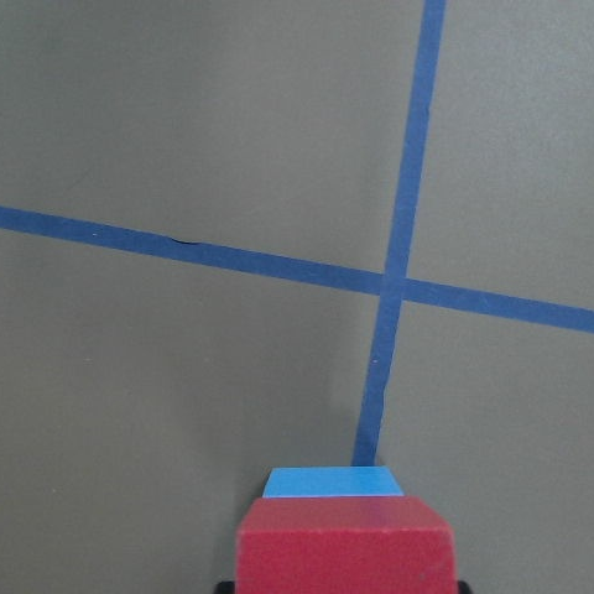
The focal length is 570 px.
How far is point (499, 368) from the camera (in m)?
0.253
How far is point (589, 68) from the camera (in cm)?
26.4
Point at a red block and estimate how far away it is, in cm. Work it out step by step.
Pixel: (305, 545)
Endpoints: (238, 545), (452, 545)
Size in pixels = 452 − 238 = 214 px
Physical size ≈ 5.2 cm
Depth = focal length × physical size ÷ size in pixels = 570 × 5.2 ÷ 214 = 13.9 cm
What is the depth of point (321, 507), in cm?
16.4
